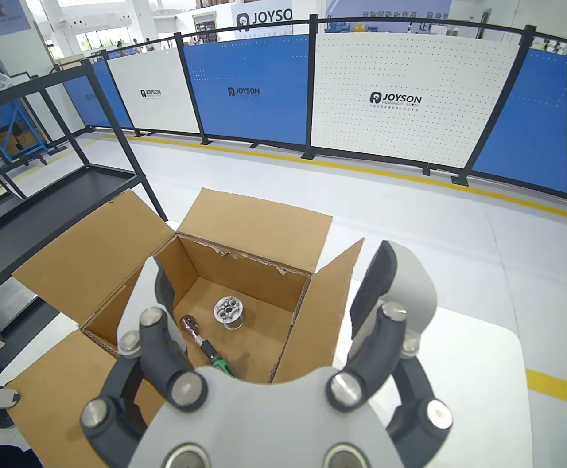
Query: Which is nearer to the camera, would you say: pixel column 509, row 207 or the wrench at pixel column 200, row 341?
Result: wrench at pixel column 200, row 341
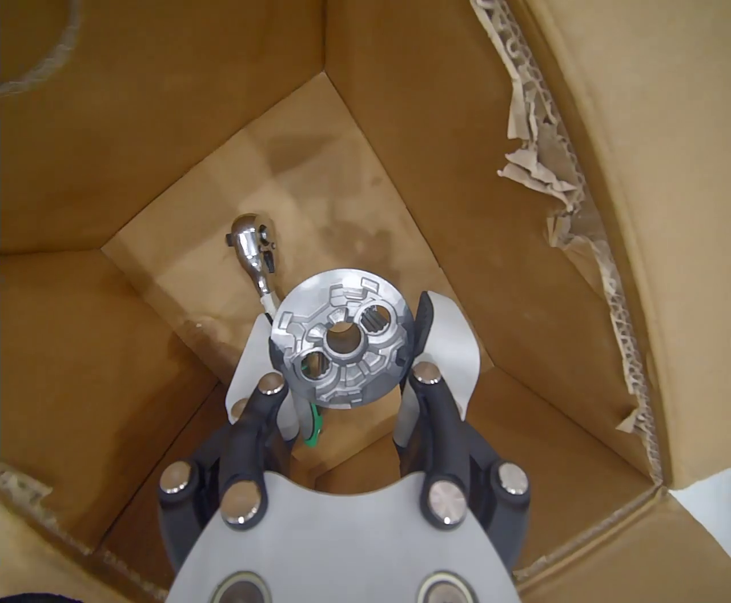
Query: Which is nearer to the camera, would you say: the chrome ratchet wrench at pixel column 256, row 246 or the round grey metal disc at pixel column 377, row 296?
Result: round grey metal disc
